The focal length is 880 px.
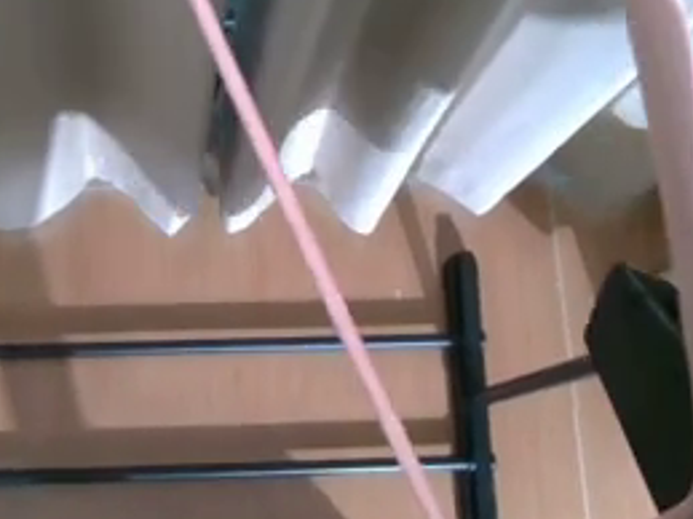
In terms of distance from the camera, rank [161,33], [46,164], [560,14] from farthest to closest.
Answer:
1. [46,164]
2. [560,14]
3. [161,33]

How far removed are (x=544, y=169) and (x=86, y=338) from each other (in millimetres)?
671

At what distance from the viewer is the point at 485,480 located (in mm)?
1155

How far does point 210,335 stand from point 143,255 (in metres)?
0.144

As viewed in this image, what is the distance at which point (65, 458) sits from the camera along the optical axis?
1081mm

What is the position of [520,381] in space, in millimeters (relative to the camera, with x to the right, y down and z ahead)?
(189, 136, 1003)

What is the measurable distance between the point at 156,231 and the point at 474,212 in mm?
444

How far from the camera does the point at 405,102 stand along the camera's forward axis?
2.902 feet

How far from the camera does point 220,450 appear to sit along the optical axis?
1124mm

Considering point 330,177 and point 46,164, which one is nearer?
point 46,164

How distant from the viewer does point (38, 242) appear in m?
1.152

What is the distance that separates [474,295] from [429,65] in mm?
467

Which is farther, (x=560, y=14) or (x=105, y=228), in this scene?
(x=105, y=228)

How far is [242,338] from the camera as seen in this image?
1.168 m

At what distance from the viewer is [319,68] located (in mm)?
829

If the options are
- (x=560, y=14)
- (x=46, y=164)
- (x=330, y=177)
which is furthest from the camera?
(x=330, y=177)

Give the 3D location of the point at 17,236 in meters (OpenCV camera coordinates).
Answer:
(-0.447, -0.033, 1.147)

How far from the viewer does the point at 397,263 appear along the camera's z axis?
1241 mm

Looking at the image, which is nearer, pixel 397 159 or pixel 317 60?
pixel 317 60

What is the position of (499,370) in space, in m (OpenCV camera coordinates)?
(0.202, 0.152, 1.227)

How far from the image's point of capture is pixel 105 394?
111.4 cm

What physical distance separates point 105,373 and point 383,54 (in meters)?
0.560

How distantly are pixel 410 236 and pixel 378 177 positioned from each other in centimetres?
21.3
